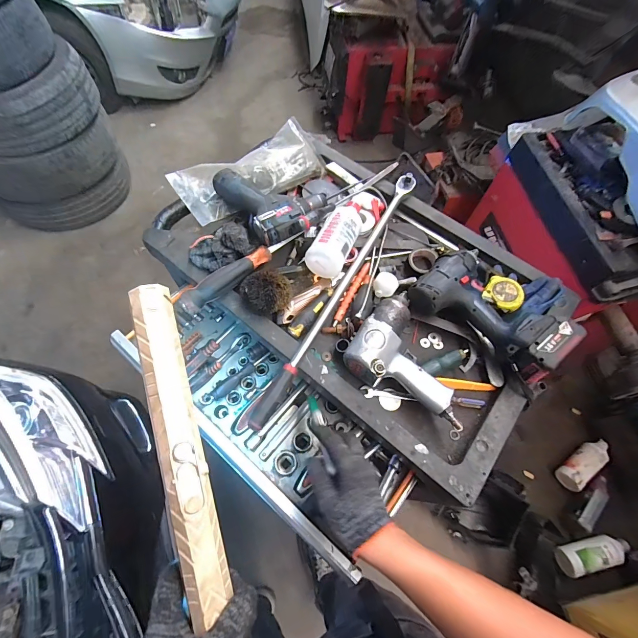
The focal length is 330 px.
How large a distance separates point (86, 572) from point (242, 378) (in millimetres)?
589

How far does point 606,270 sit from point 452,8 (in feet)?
5.813

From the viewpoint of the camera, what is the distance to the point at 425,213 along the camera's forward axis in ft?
2.365

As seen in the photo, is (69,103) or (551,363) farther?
(69,103)

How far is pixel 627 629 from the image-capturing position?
0.876 meters

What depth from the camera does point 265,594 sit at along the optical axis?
3.727ft

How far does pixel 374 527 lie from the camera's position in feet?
1.302

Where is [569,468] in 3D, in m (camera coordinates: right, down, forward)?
(1.009, 0.599, 1.322)

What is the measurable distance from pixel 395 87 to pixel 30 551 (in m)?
2.481

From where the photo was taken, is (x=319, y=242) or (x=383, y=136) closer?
(x=319, y=242)

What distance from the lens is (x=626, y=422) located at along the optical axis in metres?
1.205

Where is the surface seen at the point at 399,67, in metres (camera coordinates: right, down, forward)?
(0.468, -1.474, 1.924)

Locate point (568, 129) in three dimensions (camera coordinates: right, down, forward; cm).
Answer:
(76.6, -58.1, 100.8)

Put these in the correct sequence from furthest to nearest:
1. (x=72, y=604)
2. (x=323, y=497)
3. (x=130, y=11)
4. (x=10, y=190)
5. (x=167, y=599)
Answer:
(x=130, y=11) > (x=10, y=190) > (x=72, y=604) > (x=323, y=497) > (x=167, y=599)

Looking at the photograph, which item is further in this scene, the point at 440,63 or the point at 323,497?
the point at 440,63

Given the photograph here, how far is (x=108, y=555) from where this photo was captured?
0.775 meters

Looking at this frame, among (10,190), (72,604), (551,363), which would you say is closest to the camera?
(551,363)

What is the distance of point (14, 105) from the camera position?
50.15 inches

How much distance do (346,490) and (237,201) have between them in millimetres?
531

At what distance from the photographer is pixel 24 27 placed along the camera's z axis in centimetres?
119.7

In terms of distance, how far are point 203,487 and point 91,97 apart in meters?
1.896

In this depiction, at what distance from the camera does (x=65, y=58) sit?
1.359 metres

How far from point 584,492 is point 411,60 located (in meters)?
2.312
